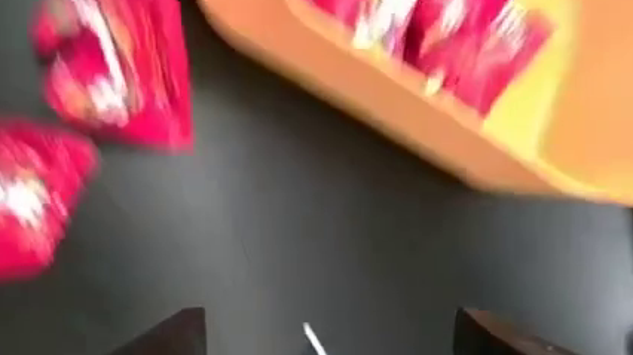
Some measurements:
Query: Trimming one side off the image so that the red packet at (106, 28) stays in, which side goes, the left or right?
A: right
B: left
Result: A: right
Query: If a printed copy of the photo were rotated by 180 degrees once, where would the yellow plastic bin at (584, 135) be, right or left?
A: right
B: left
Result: B: left
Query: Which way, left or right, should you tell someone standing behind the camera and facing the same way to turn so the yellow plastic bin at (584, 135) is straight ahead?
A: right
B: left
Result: A: right
